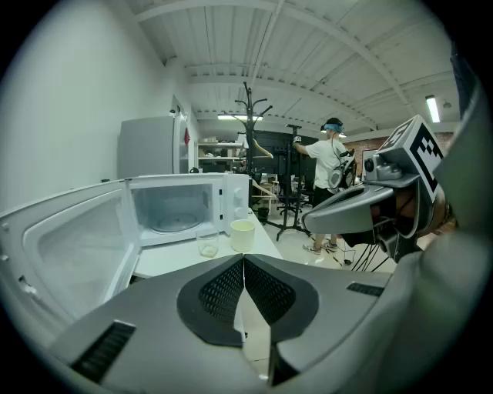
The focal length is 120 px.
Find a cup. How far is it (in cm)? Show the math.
Position in the image: (243, 234)
Edges: (230, 236), (254, 236)
Size in the image = 254 - 230 = 24 px
Physical size ~ 7.9 cm
Distance = focal length * physical size / size in the image = 120 * 7.9 / 24 = 39.5 cm
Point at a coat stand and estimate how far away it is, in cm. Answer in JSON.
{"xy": [252, 131], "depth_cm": 84.0}
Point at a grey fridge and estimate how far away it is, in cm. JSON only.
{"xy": [151, 145], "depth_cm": 72.4}
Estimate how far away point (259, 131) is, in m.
1.678
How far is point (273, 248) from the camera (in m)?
0.396
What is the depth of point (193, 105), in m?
2.591
